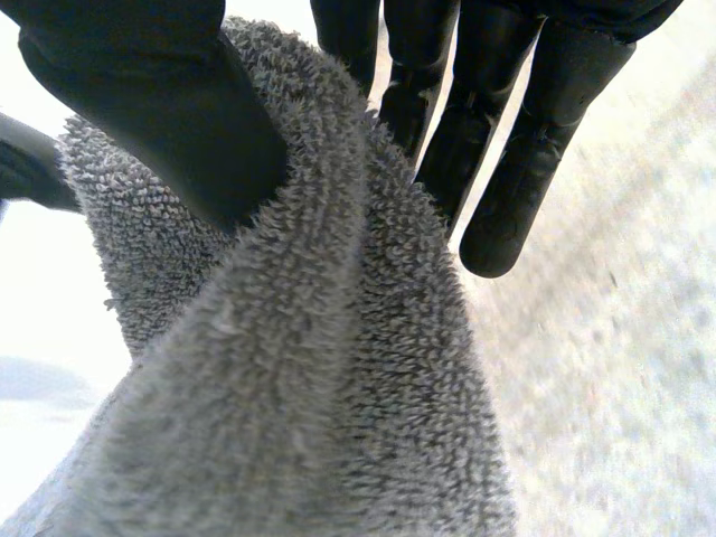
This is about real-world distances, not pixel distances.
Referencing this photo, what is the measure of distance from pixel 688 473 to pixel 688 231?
28.8 centimetres

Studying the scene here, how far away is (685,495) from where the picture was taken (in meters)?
0.499

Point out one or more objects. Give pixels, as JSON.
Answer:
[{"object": "towel", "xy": [292, 392]}]

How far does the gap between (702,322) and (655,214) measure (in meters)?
0.146

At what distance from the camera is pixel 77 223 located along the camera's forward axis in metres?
0.690

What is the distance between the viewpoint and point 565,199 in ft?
2.078

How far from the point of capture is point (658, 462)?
1.697ft

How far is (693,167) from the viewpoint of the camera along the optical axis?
0.557 meters

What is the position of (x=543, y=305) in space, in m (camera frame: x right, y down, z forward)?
(0.267, 0.058, 0.621)

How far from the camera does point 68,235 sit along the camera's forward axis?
0.656 m

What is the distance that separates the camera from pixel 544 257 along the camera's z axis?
63.3 centimetres

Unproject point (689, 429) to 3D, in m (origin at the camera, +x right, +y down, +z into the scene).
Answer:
(0.391, 0.191, 0.508)

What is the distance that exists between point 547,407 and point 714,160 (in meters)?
0.378

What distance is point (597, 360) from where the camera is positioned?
571mm

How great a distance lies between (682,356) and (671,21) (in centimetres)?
45.4
